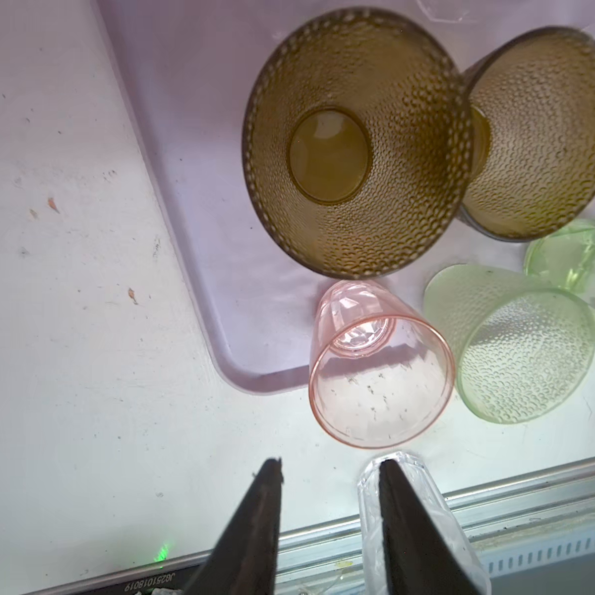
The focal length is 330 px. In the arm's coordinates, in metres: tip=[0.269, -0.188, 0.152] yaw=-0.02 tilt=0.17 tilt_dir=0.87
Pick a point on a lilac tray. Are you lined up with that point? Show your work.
Lilac tray: at (190, 48)
Where the gripper would land: (302, 301)
Offset right in the picture ≈ -0.055 m
Offset up in the picture ≈ 0.135 m
Picture right, in the arm's axes = (cos(yaw), sin(yaw)) = (cos(-0.02), sin(-0.02)) = (1.000, -0.020)
Picture up, in the arm's axes = (-sin(yaw), cos(yaw)) = (0.020, 1.000)
Move = offset right × picture right + offset up × picture up = -0.055 × (1.000, -0.020) + 0.135 × (0.020, 1.000) = (-0.052, 0.136) m
New position = tip + move = (0.269, -0.188) + (-0.052, 0.136) = (0.217, -0.052) m
Length of the move = √((-0.052)² + 0.136²) = 0.146 m
Lined up (within 0.02 m)? 0.146 ≥ 0.02, so no
